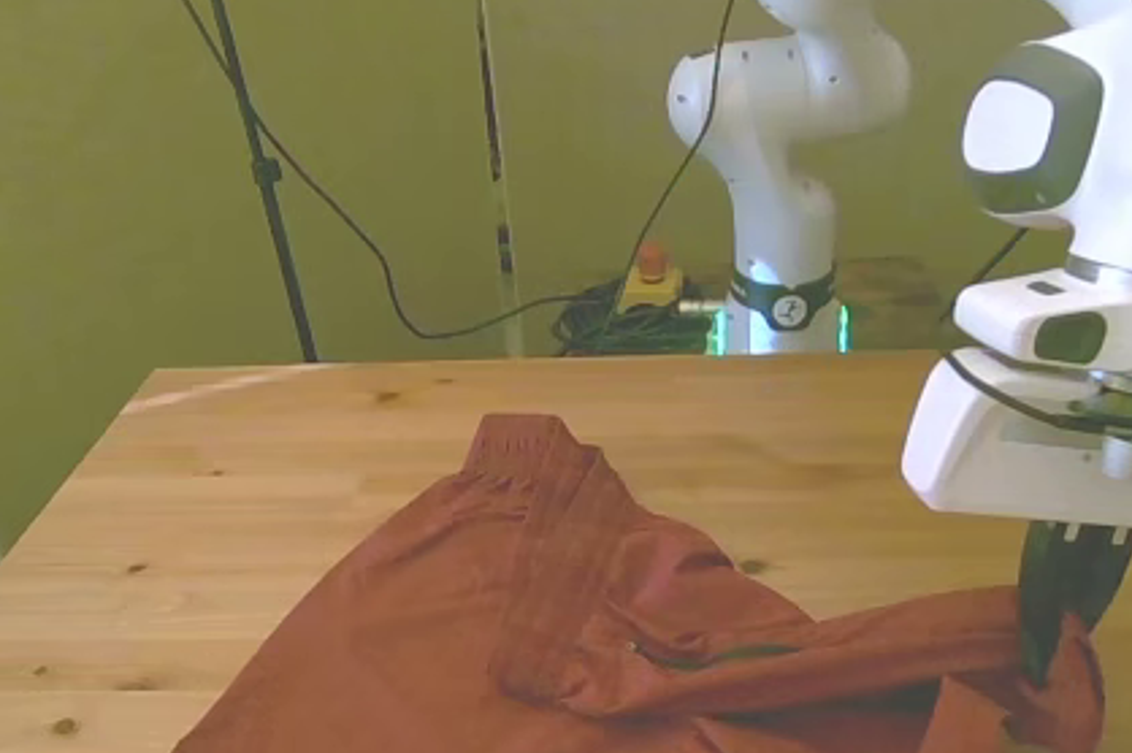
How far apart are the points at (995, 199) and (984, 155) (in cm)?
2.2
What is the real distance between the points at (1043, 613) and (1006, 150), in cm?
23.2
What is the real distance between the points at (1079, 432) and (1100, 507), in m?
0.042
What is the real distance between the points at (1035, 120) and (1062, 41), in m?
0.048
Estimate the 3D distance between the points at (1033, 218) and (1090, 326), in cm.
9.9
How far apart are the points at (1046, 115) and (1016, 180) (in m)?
0.033
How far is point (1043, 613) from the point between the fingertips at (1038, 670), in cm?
4.3
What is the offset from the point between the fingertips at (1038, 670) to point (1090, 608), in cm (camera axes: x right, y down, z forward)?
1.7, -3.7, -2.3
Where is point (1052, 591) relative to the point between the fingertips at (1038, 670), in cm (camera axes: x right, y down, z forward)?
-0.5, -4.6, -2.9
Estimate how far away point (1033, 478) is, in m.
0.496
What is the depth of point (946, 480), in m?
0.490
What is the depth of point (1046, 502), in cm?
50.2
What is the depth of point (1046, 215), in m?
0.521
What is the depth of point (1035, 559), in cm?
53.4
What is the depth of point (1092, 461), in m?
0.498
